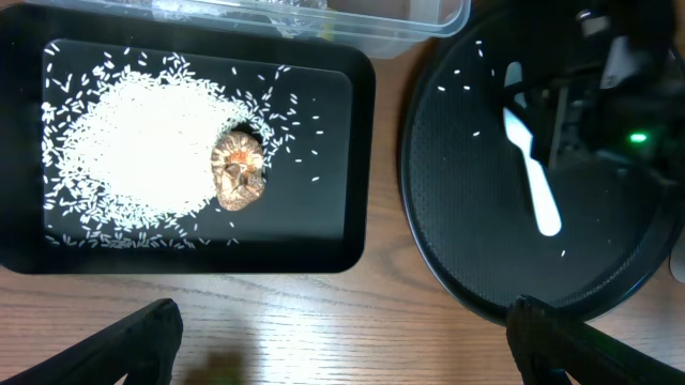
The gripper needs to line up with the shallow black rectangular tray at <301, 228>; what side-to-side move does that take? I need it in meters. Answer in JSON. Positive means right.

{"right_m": -0.041}

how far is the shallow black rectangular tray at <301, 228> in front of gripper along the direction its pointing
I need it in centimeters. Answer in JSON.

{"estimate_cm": 20.5}

